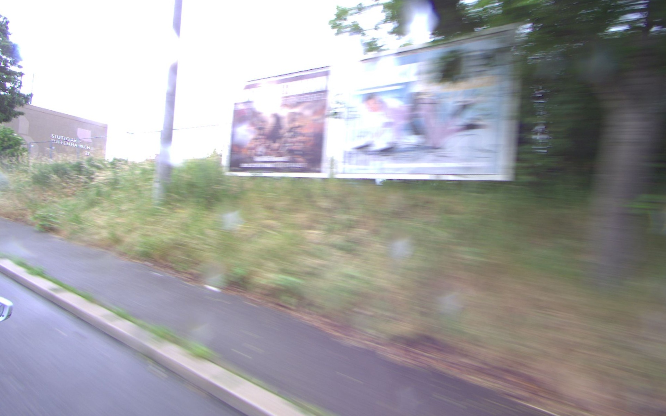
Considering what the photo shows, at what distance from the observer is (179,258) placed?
20.8 ft

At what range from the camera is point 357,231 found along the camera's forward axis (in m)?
6.16

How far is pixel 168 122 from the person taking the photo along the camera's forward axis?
8.49 m

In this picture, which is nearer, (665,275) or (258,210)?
(665,275)

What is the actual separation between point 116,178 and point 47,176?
3.33 m

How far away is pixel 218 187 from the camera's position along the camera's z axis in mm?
8056

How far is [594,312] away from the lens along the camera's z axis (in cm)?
339

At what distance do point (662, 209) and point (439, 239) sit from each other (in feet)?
12.5

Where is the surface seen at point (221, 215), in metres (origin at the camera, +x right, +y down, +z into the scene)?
(-2.39, -0.04, 7.25)

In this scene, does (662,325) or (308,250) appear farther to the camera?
(308,250)

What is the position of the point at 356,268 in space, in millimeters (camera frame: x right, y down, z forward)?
(324, 730, 5046)

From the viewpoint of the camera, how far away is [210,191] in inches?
337

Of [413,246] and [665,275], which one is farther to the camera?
[413,246]

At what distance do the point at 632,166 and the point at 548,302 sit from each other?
5.94 feet

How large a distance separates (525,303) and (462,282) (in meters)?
0.81

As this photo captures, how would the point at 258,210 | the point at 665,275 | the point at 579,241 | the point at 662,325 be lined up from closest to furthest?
the point at 662,325, the point at 665,275, the point at 579,241, the point at 258,210

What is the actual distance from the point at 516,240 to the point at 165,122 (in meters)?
8.12

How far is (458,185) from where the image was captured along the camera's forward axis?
7451 mm

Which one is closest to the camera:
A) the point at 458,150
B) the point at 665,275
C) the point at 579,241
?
the point at 665,275

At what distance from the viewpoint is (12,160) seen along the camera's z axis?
725 inches

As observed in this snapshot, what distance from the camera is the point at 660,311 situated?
3.65 metres

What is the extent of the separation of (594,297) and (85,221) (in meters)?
10.1

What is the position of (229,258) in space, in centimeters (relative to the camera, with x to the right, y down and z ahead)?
(-175, 66, 572)
